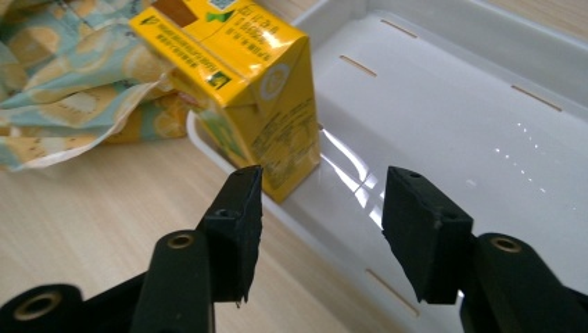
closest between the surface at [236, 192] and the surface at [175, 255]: surface at [175, 255]
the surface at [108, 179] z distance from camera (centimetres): 21
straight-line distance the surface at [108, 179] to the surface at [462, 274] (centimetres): 22
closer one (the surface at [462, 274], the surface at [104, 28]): surface at [462, 274]
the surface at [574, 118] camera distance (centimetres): 21
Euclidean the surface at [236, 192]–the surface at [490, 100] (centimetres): 21
